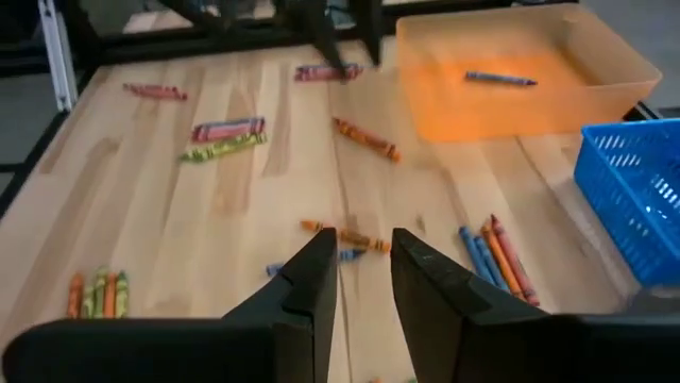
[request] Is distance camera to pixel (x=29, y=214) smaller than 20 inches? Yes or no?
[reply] yes
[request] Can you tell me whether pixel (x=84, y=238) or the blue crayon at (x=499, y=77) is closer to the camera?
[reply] pixel (x=84, y=238)
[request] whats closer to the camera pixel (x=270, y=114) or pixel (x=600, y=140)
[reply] pixel (x=600, y=140)
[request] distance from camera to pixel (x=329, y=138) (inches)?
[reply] 16.6 inches
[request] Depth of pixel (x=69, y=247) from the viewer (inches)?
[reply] 13.6 inches
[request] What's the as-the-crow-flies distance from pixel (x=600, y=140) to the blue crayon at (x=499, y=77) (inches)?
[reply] 6.7 inches
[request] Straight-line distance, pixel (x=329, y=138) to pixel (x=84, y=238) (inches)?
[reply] 11.1 inches
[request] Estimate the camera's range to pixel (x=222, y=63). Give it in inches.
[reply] 21.6 inches
